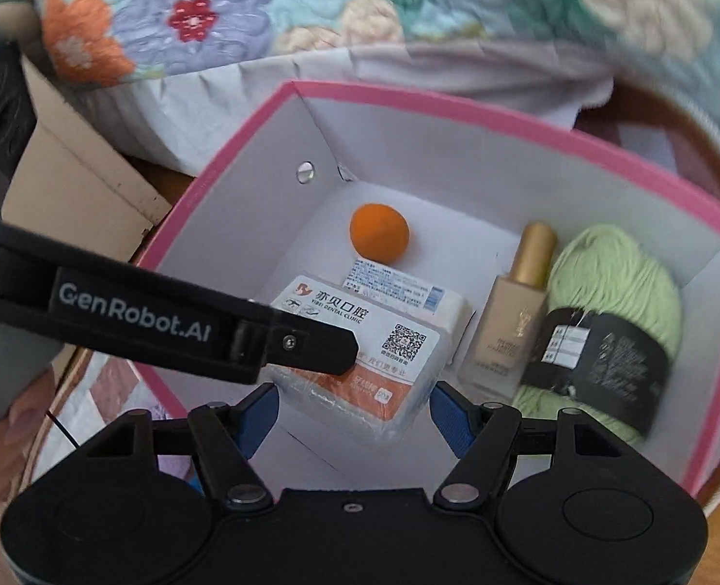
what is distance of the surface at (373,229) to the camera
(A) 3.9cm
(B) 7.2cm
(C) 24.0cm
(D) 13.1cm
C
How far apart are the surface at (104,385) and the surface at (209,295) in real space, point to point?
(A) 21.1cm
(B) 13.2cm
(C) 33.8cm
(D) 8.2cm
C
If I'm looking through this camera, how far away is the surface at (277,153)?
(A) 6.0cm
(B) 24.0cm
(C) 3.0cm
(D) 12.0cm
B
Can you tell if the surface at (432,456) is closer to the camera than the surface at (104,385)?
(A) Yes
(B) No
A
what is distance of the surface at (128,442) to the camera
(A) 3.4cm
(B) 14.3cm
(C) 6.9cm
C
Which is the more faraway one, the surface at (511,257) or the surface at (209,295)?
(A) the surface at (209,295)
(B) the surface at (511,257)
B
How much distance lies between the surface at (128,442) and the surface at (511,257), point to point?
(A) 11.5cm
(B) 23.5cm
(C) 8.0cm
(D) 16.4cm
B
